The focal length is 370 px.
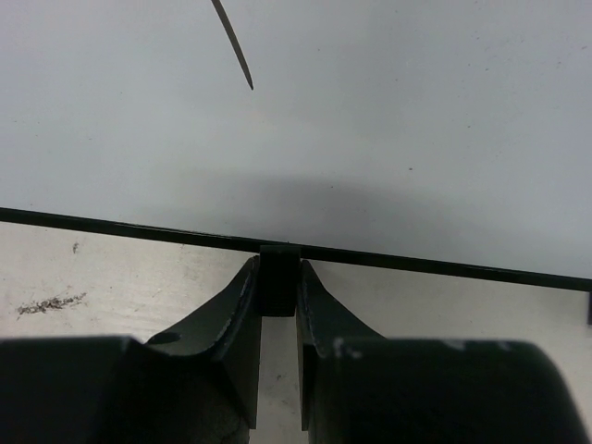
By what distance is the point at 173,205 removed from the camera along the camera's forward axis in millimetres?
152

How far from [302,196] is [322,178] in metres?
0.011

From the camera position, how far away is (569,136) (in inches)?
6.34

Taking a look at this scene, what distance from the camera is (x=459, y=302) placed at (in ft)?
0.520

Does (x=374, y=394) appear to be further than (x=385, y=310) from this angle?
No

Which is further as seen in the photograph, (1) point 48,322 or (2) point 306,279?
(1) point 48,322

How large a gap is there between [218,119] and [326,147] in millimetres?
47

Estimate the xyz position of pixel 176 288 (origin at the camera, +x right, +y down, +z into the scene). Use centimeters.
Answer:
(-4.9, 2.6, 15.2)

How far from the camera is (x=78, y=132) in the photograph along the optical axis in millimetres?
149

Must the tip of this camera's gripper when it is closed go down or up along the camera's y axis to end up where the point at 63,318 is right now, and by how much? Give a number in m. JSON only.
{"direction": "down", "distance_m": 0.021}

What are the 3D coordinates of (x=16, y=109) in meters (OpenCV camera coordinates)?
(-0.114, -0.048, 0.148)

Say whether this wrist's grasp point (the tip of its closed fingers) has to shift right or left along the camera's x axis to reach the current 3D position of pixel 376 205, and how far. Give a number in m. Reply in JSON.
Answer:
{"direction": "right", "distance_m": 0.040}

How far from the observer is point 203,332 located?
7.8cm

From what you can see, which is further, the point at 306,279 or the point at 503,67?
the point at 503,67

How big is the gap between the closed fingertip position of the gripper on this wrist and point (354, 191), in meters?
0.045

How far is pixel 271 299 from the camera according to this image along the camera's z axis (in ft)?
0.428

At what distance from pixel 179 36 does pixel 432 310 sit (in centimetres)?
15.9

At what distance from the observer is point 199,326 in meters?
0.082

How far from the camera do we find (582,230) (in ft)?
0.530

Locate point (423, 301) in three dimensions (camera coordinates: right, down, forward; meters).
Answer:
(0.056, 0.033, 0.158)

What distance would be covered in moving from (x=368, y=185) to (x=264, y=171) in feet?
0.148

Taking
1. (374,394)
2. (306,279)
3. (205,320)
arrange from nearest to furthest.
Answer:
(374,394) < (205,320) < (306,279)

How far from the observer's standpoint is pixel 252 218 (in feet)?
0.504

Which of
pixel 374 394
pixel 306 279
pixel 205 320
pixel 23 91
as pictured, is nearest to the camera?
pixel 374 394

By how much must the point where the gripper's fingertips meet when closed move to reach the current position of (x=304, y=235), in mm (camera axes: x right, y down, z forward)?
(10, -13, 6)

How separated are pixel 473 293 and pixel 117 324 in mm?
153

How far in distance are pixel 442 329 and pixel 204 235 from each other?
0.362 feet
